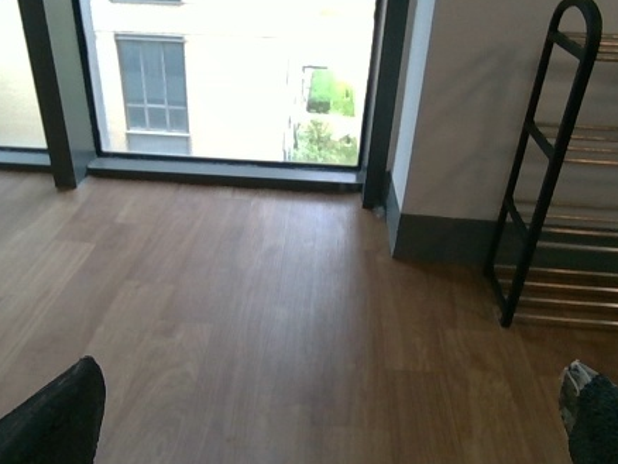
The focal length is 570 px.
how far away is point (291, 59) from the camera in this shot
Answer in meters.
Measured from the camera, point (291, 59) is 1.512 meters away.

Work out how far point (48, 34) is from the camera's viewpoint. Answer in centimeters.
Point (48, 34) lies at roughly 125.8 centimeters from the camera.

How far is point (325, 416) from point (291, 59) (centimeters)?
distance from point (325, 416) to point (291, 59) is roughly 103.8 centimeters

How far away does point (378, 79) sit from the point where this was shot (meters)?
The camera sees point (378, 79) at a depth of 1.243 meters.

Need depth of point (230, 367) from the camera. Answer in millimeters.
The camera sees point (230, 367) at a depth of 825 millimeters.

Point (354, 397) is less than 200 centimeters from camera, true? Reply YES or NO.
YES.

